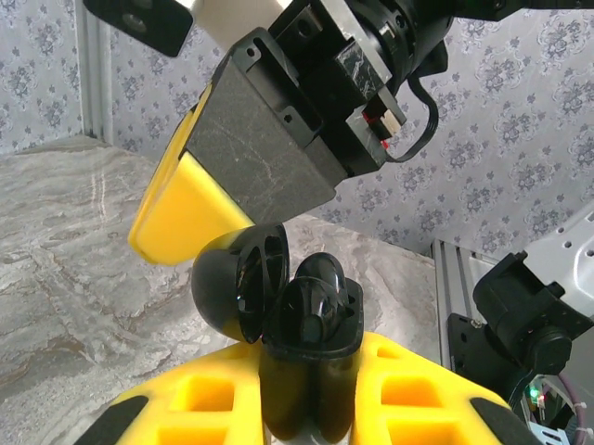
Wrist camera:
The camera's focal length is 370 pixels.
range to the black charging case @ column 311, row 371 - 6 cm
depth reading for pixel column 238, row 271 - 7 cm
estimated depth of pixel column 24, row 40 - 59 cm
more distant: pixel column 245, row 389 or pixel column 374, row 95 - pixel column 374, row 95
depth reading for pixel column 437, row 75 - 57 cm
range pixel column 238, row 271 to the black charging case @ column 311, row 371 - 2 cm
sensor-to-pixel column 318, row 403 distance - 6 cm
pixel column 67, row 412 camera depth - 28 cm
